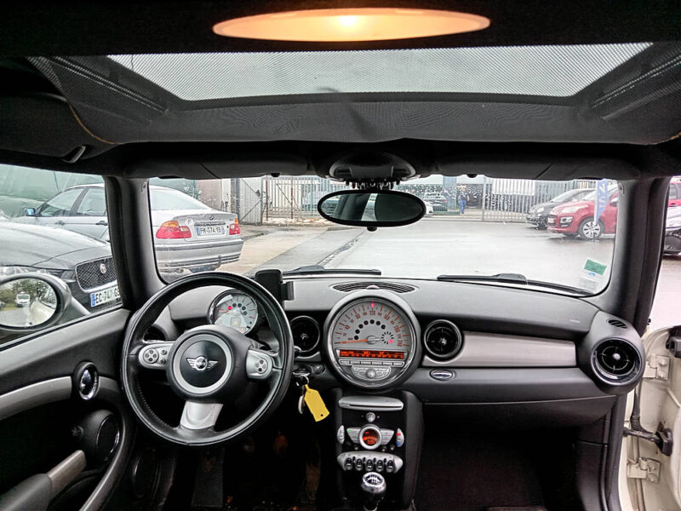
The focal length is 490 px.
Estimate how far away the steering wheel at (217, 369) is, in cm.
108.3
